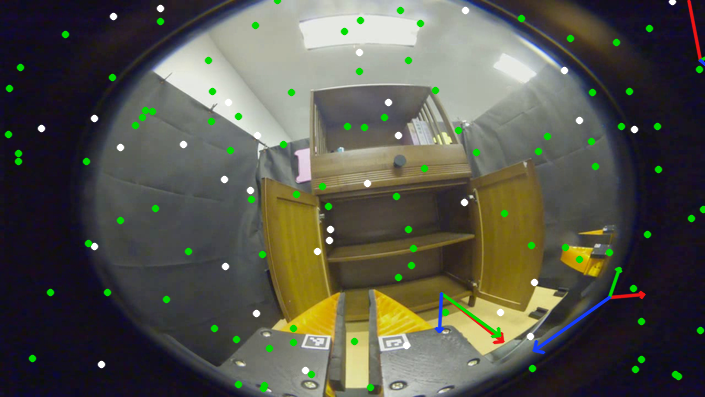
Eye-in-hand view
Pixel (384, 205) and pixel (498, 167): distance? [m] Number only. 0.875
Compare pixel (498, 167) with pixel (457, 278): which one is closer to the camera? pixel (457, 278)
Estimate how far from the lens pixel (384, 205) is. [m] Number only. 0.817
